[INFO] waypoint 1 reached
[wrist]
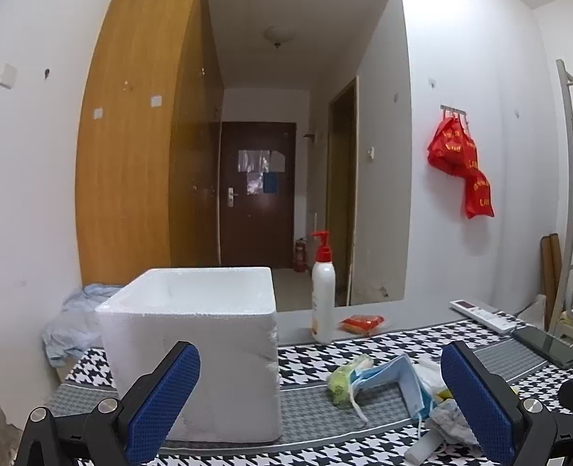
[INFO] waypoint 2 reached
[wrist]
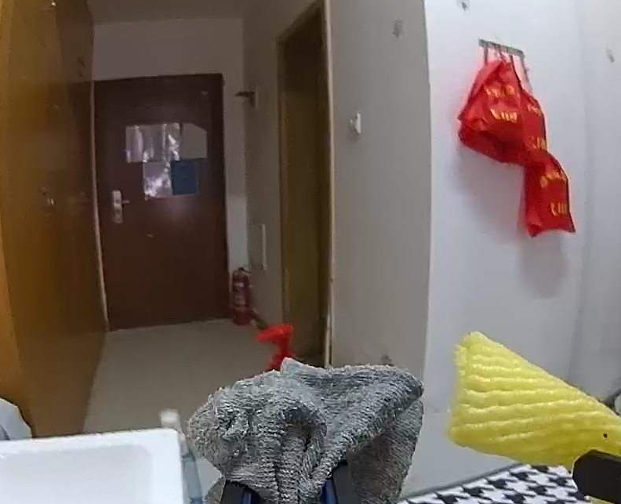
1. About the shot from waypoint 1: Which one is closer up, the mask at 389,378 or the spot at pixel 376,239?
The mask at 389,378.
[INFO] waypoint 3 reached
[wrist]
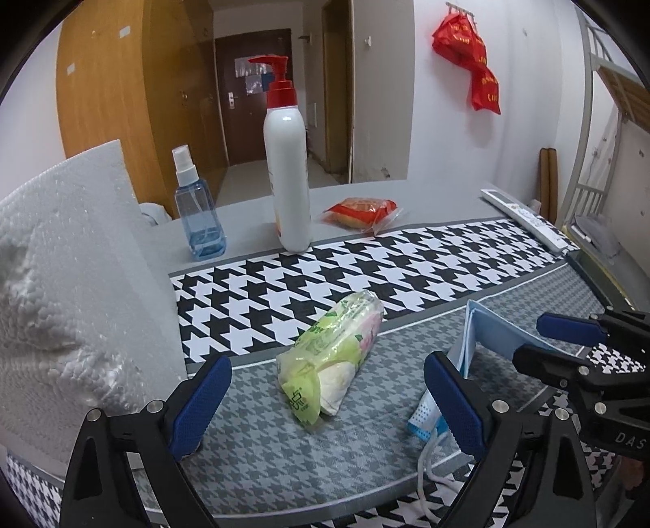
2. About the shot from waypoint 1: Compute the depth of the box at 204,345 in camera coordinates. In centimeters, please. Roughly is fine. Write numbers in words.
Twenty-four centimetres.
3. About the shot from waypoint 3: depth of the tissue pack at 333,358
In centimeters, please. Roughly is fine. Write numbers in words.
Thirteen centimetres.
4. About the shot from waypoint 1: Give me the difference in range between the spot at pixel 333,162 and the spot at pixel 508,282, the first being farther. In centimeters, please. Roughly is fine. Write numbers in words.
One hundred twenty-seven centimetres.
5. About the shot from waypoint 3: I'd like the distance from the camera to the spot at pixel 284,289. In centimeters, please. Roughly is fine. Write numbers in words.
Twenty-two centimetres.
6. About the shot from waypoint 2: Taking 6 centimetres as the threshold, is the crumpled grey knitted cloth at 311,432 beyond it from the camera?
Yes.
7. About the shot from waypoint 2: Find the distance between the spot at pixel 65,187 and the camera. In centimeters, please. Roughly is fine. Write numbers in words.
Two hundred thirty centimetres.
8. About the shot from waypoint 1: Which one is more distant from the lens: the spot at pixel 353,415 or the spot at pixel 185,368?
The spot at pixel 353,415.
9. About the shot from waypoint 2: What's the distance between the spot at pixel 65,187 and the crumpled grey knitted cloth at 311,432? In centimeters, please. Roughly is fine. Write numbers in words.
Two hundred fifty-seven centimetres.
